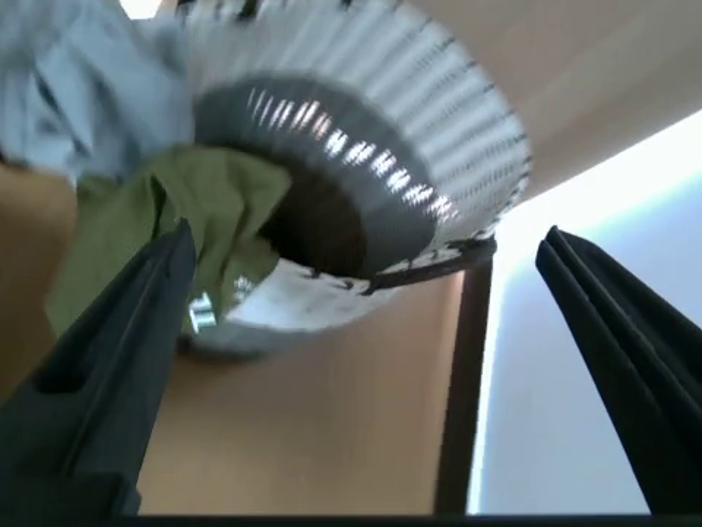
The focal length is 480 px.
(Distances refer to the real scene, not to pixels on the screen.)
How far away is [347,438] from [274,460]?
0.143m

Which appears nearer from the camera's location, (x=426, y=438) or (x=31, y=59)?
(x=31, y=59)

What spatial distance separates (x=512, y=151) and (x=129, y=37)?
17.74 inches

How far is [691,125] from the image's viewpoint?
0.802 meters

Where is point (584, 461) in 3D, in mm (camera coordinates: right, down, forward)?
(352, 300, 719)

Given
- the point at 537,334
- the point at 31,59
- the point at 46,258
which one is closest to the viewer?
the point at 31,59

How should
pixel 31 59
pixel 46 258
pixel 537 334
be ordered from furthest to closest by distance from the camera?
pixel 537 334
pixel 46 258
pixel 31 59

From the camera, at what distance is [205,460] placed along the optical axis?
28.06 inches

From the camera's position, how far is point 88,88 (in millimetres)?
291

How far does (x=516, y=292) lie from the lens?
38.86 inches

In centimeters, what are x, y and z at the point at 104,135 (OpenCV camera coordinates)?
(-16.5, -8.6, 30.9)

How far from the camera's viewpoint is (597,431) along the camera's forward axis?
2.371ft

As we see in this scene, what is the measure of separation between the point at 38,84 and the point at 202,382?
0.547 metres

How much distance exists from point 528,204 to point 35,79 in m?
0.974

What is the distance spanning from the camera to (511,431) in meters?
0.847

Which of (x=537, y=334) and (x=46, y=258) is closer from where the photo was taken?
(x=46, y=258)

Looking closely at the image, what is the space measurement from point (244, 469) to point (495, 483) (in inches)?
17.03

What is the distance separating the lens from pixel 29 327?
2.089 feet

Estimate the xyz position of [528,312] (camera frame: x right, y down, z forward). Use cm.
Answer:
(34.9, 9.6, 93.8)

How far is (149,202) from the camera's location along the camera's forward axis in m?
0.300

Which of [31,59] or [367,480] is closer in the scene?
[31,59]

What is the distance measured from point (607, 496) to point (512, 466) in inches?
6.66

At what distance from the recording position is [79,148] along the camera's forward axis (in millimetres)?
303
